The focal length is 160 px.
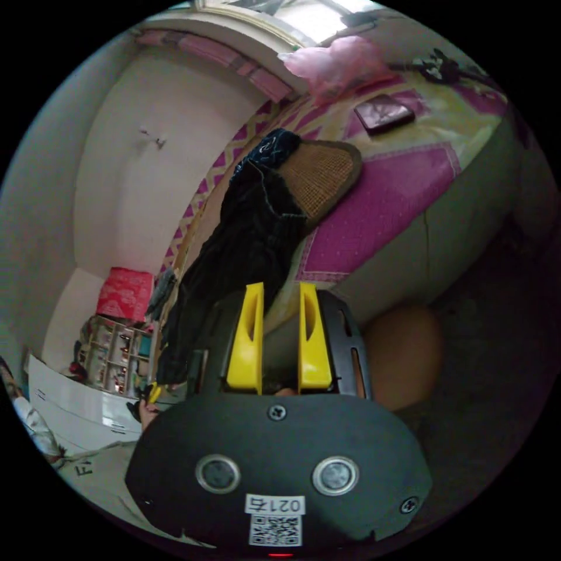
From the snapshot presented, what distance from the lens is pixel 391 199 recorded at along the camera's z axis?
0.460 ft

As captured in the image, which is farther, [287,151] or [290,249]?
[287,151]

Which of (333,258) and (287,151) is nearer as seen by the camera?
(333,258)

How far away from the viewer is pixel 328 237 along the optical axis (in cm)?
19.5

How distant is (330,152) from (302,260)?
0.679 ft

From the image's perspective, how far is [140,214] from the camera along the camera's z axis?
1.74 meters

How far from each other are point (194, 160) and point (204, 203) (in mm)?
576

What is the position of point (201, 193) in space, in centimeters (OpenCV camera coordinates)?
(-105.8, -121.3, 183.3)

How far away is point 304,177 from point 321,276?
20.0 centimetres

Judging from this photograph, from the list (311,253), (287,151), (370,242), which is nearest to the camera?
(370,242)

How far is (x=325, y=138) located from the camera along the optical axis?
0.847ft

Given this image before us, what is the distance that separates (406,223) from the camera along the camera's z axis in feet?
0.42

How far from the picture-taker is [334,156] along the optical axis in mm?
215

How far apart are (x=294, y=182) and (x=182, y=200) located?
89.85 inches

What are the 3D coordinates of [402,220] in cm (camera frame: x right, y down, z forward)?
(11.8, -6.4, 12.9)

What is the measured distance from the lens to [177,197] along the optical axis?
1778 mm

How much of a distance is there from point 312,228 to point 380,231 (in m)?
0.10

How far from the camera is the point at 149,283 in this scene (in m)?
2.47

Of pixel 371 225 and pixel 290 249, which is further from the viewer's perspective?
pixel 290 249

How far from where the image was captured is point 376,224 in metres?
0.15

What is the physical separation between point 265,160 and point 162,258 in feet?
9.39

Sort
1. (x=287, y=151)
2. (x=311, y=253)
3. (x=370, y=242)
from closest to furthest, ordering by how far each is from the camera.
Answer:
(x=370, y=242), (x=311, y=253), (x=287, y=151)

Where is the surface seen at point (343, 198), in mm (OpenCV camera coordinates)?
(79, -112, 190)
